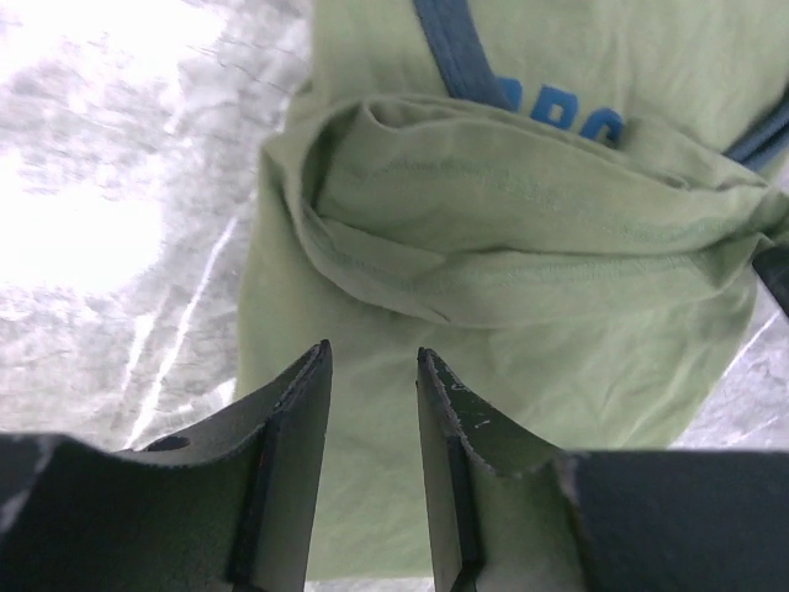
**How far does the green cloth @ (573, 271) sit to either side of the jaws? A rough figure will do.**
3 in right

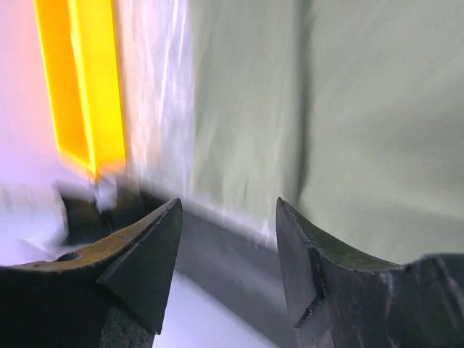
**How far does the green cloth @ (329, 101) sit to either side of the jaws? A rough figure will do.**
3 in right

